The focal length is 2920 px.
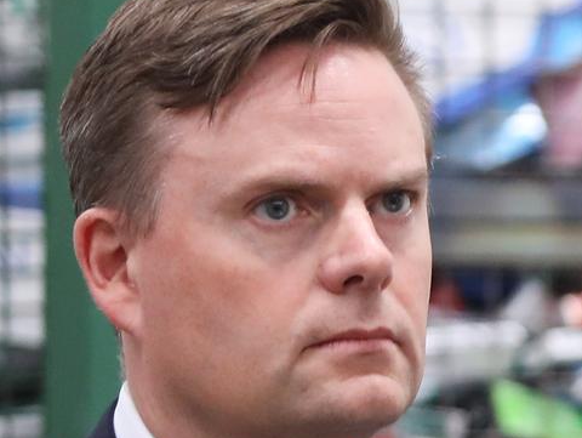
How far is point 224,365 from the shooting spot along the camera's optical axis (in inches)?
100

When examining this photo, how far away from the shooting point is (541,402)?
690 centimetres

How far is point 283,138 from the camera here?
2548mm

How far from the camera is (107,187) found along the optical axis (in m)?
2.76

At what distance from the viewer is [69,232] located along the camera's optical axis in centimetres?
365

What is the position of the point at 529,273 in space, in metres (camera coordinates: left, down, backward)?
(-0.56, 0.13, -6.89)

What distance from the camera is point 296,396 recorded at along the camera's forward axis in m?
2.50

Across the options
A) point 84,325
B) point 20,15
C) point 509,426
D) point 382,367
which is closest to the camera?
point 382,367

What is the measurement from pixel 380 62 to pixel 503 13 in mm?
4084

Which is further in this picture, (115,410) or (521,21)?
(521,21)

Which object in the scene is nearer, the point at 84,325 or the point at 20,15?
the point at 84,325

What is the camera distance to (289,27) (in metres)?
2.62

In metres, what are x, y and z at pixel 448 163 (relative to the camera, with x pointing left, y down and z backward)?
(-0.36, -0.13, -6.78)

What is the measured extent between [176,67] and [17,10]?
2401mm

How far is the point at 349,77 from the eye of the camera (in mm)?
2670

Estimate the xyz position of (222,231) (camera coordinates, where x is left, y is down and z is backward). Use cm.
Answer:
(6, 1, -254)

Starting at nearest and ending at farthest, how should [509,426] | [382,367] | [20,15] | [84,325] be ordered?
[382,367], [84,325], [20,15], [509,426]

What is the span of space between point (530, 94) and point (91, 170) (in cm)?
417

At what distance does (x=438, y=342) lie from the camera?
6836 mm

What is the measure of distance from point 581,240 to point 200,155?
4.38 m

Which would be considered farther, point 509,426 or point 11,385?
point 509,426

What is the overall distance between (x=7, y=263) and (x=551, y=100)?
1.98m

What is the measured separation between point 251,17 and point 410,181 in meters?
0.21
